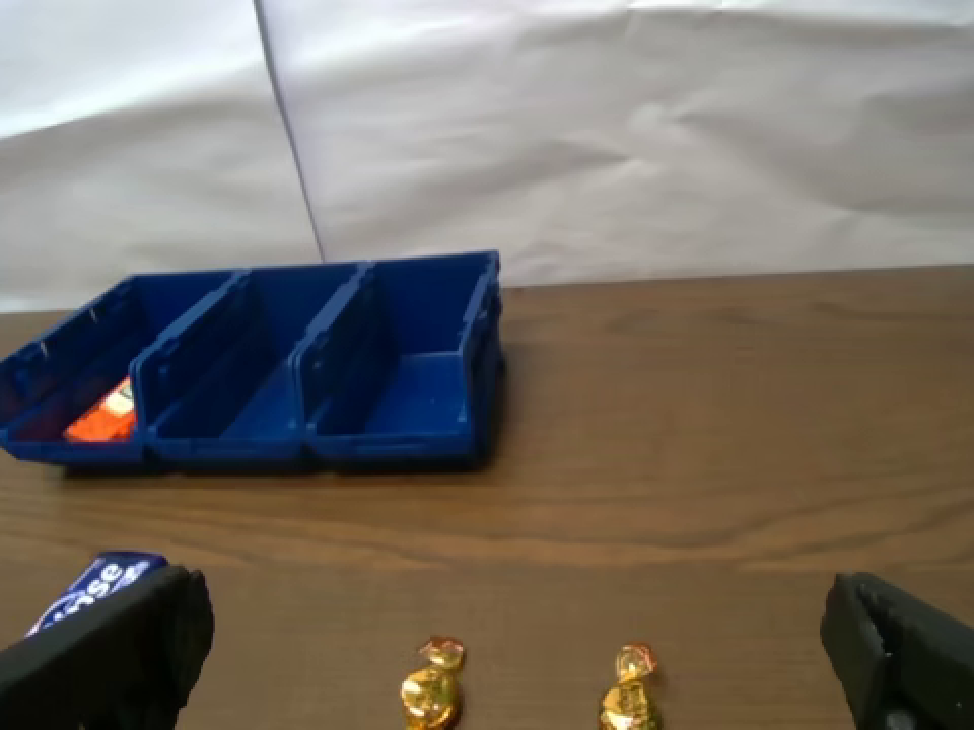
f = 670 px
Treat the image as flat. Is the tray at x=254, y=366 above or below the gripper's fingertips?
Above.

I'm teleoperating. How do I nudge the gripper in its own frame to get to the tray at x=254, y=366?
207 mm left, 157 mm down, 360 mm forward.

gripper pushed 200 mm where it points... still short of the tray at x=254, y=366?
Yep.

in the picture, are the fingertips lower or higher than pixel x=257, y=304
Lower.

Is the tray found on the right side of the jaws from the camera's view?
Nope.

